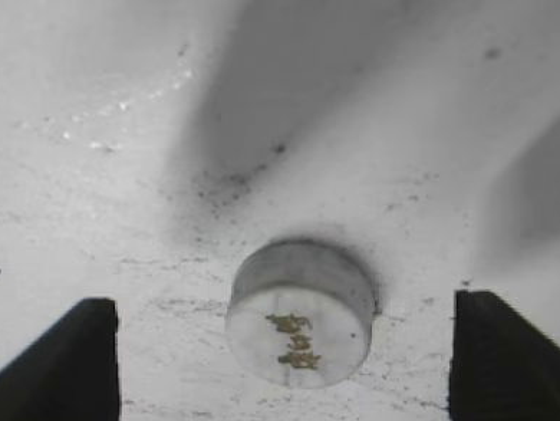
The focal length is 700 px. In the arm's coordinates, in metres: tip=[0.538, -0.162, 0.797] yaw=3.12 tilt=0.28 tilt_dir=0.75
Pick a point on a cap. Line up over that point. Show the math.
Cap: pixel (303, 312)
Where the gripper would land: (298, 301)
Offset right in the picture ≈ 0.001 m
Offset up in the picture ≈ -0.003 m
Picture right, in the arm's axes = (cos(yaw), sin(yaw)) = (cos(3.12), sin(3.12)) = (-1.000, 0.022)
Picture up, in the arm's axes = (-sin(yaw), cos(yaw)) = (-0.022, -1.000)
Move = offset right × picture right + offset up × picture up = 0.001 × (-1.000, 0.022) + (-0.003) × (-0.022, -1.000) = (-0.001, 0.003) m
Target = tip + move = (0.538, -0.162) + (-0.001, 0.003) = (0.537, -0.159) m
Distance to move = √((-0.001)² + 0.003²) = 0.003 m
Lined up already (within 0.02 m)? 0.003 < 0.02, so yes
